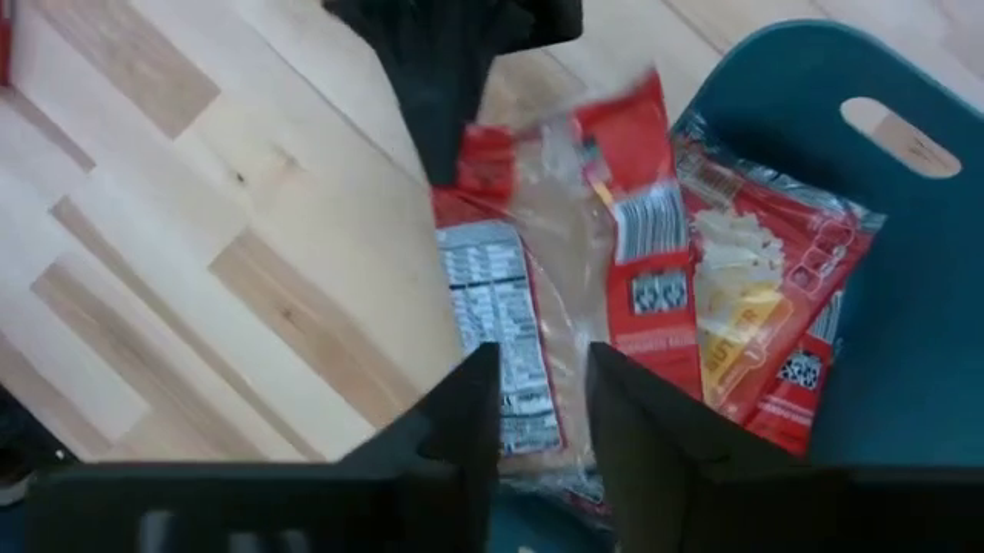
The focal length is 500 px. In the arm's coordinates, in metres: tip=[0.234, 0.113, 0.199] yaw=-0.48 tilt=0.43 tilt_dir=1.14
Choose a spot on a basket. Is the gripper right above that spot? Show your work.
Basket: pixel (907, 369)
Spot straight below the gripper: (517, 330)
Gap right in the picture ≈ 0.211 m
Gap up in the picture ≈ -0.018 m
Picture right, in the arm's axes = (cos(yaw), sin(yaw)) = (cos(-0.48), sin(-0.48)) = (0.887, -0.462)
Picture up, in the arm's axes = (-sin(yaw), cos(yaw)) = (0.462, 0.887)
Move = gap right × picture right + gap up × picture up = 0.211 × (0.887, -0.462) + (-0.018) × (0.462, 0.887) = (0.179, -0.113) m
Target = tip + move = (0.234, 0.113) + (0.179, -0.113) = (0.413, 0.000) m
Length of the move = √(0.179² + (-0.113)²) = 0.212 m
Lined up (within 0.02 m)? 0.212 ≥ 0.02, so no
